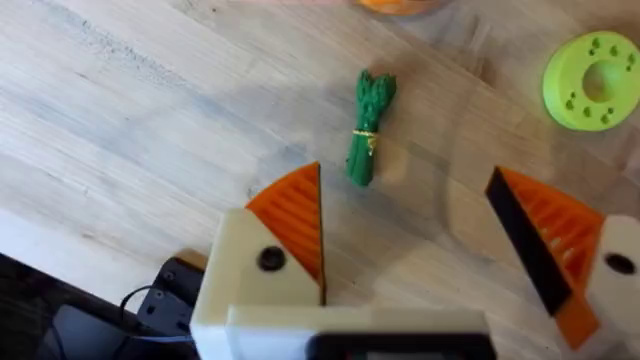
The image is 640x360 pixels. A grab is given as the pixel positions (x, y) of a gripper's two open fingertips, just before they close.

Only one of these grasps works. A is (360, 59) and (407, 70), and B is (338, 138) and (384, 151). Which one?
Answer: B

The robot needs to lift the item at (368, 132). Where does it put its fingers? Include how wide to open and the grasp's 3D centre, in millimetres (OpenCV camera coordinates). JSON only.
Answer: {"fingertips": [[342, 124], [388, 130]], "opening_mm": 44, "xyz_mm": [46, -52, 343]}

